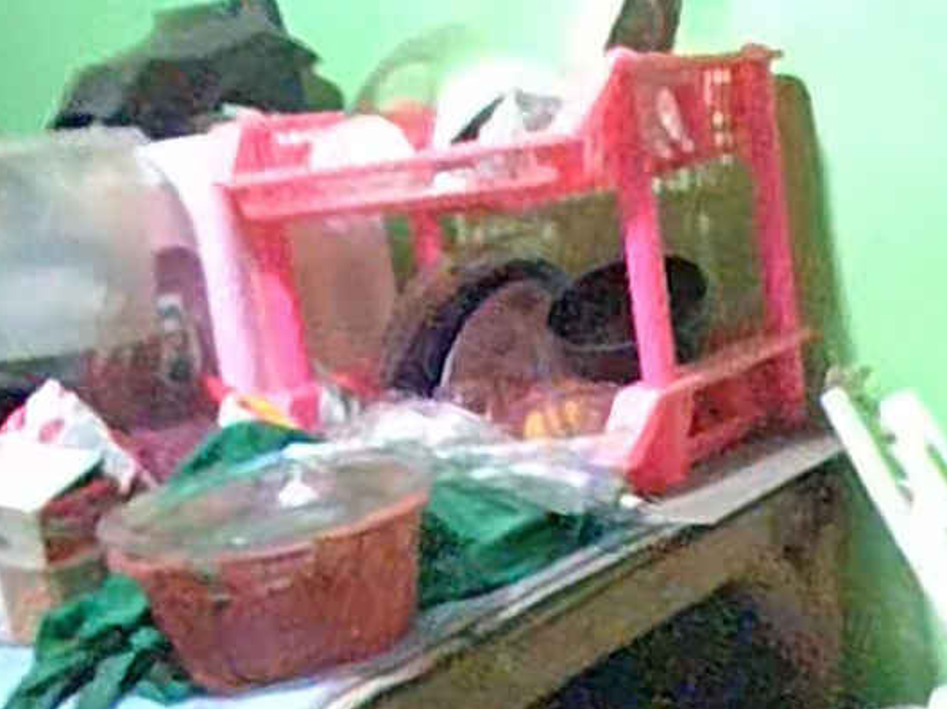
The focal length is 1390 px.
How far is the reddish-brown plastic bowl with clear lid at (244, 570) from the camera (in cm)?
89.0
